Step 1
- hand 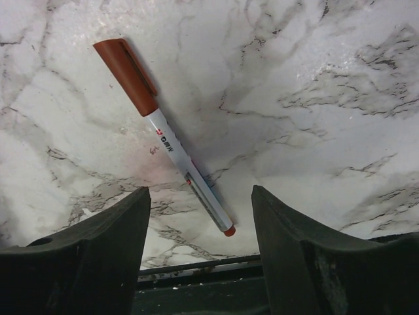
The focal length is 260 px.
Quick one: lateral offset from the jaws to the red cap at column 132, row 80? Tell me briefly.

Estimate: 0.034 meters to the left.

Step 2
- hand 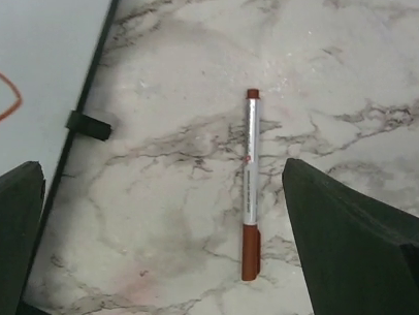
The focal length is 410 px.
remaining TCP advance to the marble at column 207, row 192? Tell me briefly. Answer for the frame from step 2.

0.074 meters ahead.

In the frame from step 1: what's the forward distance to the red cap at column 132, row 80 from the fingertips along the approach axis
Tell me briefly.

I'd say 0.035 meters.

